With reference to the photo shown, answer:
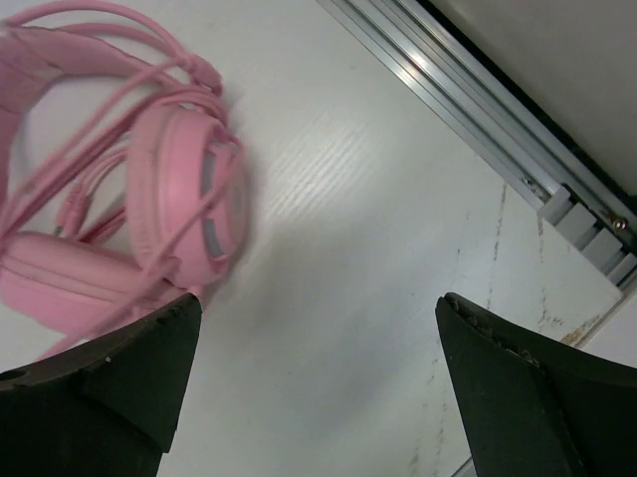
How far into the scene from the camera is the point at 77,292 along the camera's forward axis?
199mm

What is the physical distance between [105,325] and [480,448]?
0.180m

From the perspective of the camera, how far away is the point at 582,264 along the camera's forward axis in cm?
29.0

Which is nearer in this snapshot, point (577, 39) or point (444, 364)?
point (577, 39)

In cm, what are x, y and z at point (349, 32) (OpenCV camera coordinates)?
(2.1, -14.8, 27.3)

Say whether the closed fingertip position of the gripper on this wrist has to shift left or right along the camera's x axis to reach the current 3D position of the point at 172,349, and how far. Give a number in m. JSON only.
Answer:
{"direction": "left", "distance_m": 0.043}

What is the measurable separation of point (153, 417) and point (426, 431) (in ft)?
0.815

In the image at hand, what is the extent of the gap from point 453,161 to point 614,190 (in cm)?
14.3

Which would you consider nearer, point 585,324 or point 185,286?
point 185,286

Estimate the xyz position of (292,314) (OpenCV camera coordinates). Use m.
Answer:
(-0.021, 0.053, 0.291)

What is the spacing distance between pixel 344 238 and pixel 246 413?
15.3cm

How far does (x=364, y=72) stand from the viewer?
10.85 inches

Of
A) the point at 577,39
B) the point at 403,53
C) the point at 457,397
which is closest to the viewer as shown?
the point at 457,397

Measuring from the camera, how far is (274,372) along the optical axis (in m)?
0.294

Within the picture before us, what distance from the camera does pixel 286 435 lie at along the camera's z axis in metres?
0.298

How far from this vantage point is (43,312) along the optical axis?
20.2 cm

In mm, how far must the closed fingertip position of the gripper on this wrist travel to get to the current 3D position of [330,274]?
139

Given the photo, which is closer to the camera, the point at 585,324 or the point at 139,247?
the point at 139,247

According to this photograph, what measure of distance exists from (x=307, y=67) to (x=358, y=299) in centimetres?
17.1

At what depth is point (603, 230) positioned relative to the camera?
0.994 feet

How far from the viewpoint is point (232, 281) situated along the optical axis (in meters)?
0.289

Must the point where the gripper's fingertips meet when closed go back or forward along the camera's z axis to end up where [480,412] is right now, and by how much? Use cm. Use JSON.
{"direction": "back", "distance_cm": 3.9}

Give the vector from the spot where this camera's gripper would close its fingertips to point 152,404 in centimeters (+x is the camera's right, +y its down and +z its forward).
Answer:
(-4.3, 2.1, -4.3)

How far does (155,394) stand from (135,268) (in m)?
0.110

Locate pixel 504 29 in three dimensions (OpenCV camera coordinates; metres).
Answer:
(0.129, -0.149, 0.269)

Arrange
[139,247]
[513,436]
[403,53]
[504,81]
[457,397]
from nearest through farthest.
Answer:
[513,436] → [457,397] → [139,247] → [403,53] → [504,81]

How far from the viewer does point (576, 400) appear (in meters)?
0.068
